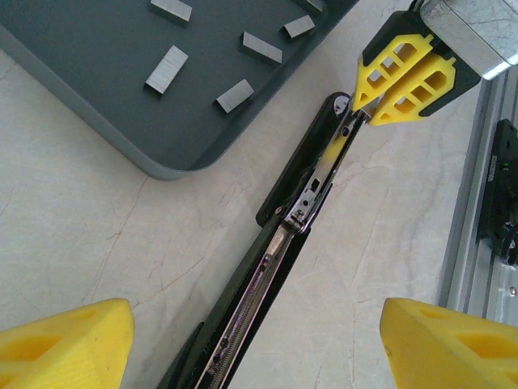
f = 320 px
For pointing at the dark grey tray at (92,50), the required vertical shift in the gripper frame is up.
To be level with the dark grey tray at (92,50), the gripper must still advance 14 centimetres.
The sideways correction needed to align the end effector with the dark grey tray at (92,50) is 10 centimetres to the left.
